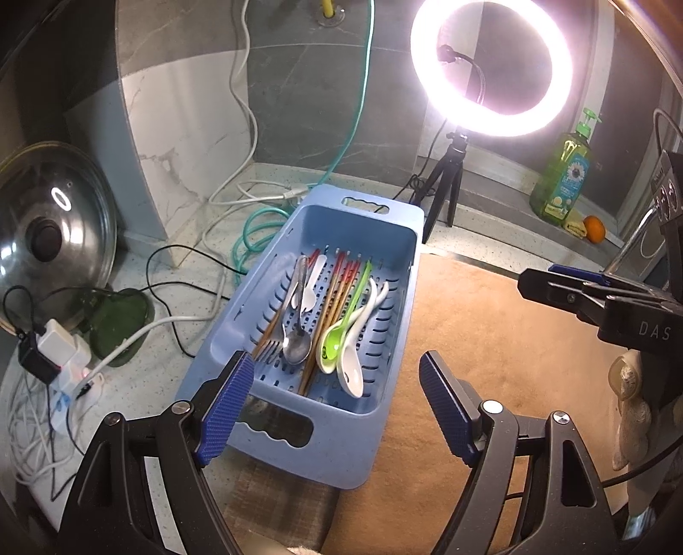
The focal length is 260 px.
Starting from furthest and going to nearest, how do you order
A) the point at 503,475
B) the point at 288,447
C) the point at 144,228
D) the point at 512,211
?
the point at 512,211 → the point at 144,228 → the point at 288,447 → the point at 503,475

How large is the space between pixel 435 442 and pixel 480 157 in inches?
23.06

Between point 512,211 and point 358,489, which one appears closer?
point 358,489

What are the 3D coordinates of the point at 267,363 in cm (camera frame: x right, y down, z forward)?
(-8.6, 9.7, 30.4)

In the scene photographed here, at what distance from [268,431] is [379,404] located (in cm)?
12.6

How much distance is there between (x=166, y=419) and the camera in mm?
63

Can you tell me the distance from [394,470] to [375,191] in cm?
49.1

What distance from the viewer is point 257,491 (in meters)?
0.198

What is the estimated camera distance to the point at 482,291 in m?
0.361

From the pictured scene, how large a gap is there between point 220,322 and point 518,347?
39.0cm

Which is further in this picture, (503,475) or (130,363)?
(130,363)

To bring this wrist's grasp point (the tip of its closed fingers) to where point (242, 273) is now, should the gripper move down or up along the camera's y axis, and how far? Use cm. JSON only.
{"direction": "up", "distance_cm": 5.2}

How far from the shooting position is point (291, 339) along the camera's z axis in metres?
0.323

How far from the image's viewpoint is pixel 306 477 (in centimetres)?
16.2

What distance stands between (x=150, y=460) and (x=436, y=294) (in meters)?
0.445

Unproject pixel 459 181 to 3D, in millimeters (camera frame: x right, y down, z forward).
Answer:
(221, -186, 416)

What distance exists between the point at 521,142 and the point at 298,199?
53.9 centimetres

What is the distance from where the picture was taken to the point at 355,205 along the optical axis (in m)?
0.383

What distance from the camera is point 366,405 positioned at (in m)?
0.257

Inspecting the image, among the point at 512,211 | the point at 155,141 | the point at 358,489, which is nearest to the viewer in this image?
the point at 358,489

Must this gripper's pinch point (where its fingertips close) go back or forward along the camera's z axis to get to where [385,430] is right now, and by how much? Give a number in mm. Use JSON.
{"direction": "forward", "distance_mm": 108}

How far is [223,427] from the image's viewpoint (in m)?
0.077

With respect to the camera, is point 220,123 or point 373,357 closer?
point 373,357

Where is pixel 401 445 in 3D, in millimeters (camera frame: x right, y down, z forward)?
(66, 166, 229)

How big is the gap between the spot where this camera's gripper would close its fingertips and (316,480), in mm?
122

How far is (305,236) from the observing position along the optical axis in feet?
1.329

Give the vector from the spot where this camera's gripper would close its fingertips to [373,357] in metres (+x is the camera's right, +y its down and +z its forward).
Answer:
(0.044, 0.056, 0.181)
